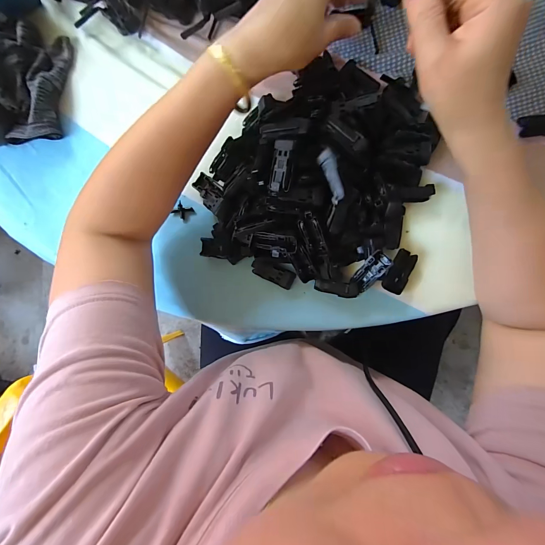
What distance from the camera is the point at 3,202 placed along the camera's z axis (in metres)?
0.382

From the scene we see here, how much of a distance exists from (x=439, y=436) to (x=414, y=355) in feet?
1.343

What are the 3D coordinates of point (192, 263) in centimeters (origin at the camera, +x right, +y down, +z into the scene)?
(-9.7, -1.1, 36.2)

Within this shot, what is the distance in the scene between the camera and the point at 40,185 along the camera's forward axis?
375 millimetres

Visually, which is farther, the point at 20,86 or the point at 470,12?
the point at 20,86

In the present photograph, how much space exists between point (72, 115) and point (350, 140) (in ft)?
1.143

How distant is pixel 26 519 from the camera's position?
0.473 feet

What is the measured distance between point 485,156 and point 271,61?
179 millimetres

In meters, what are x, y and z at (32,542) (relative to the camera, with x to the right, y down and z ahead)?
(-0.114, 0.129, 0.142)

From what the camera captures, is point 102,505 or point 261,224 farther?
point 261,224

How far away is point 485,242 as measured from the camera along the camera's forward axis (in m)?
0.265

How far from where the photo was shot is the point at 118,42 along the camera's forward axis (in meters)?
0.375

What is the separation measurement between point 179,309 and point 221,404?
0.536 feet

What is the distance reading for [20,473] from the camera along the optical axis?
6.15 inches

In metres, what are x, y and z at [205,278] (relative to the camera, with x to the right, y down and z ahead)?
(-0.083, 0.007, 0.368)

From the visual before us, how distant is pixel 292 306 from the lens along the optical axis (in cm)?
36.6

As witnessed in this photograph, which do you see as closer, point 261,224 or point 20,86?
point 261,224

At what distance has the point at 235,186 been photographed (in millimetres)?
298

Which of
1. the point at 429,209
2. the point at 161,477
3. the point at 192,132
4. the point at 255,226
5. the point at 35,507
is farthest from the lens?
the point at 429,209

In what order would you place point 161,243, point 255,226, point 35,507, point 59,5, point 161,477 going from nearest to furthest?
point 35,507
point 161,477
point 255,226
point 161,243
point 59,5

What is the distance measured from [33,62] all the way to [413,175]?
18.08 inches

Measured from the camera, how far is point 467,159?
22.8 centimetres

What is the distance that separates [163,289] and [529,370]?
366 millimetres
